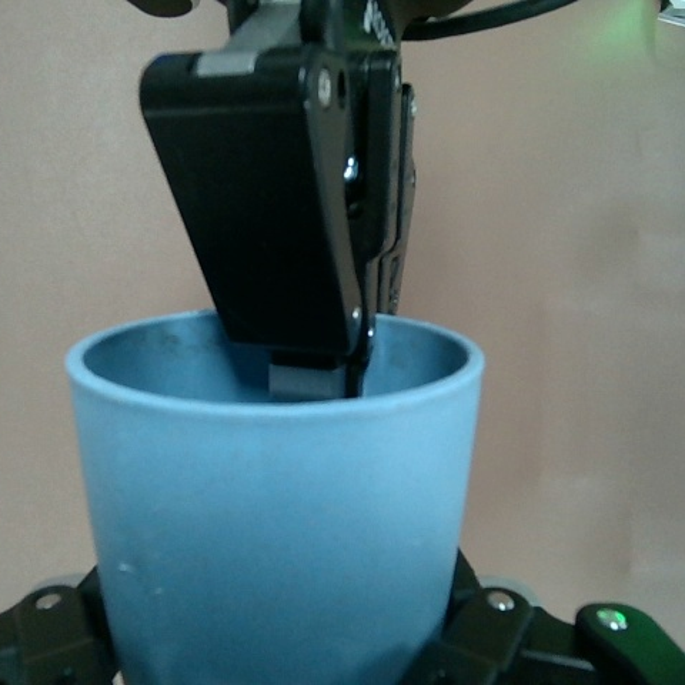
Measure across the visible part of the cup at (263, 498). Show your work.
Real size ≈ 6.7 cm
Endpoints: (87, 498), (464, 498)
Apparent size = 464 - 87 = 377 px
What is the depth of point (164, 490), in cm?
8.1
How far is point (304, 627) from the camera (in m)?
0.086
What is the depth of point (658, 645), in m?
0.097
